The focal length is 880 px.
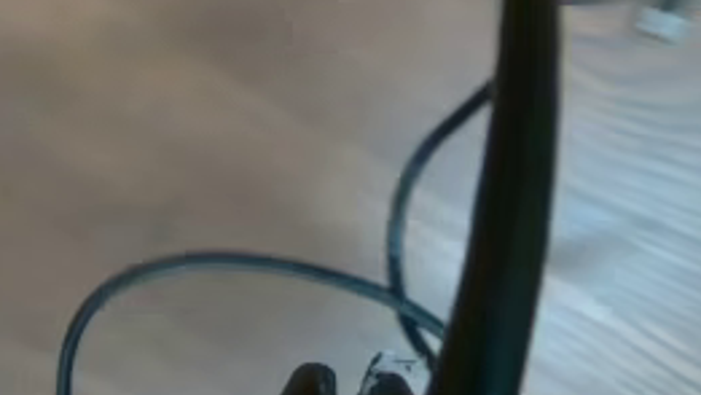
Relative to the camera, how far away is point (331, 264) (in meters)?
0.439

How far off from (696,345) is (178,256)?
0.260 metres

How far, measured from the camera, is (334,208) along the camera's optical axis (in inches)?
17.30

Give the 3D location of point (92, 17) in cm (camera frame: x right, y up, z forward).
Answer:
(-13.2, 9.3, 44.2)

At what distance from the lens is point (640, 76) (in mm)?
440

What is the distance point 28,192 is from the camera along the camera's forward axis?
17.33 inches

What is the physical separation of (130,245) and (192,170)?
0.157 feet

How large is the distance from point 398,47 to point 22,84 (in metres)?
0.192

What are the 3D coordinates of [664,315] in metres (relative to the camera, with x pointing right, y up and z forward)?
(0.155, -0.058, 0.438)

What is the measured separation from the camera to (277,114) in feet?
1.446

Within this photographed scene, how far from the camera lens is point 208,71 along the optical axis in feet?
1.448

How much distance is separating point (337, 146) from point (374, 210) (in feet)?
0.122

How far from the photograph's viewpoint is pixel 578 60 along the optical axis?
17.34 inches

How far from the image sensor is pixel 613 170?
439mm

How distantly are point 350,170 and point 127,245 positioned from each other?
117 millimetres

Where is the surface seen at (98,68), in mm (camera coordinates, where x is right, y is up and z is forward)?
(-129, 66, 442)

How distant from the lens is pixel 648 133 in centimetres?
44.0

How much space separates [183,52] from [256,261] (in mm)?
112
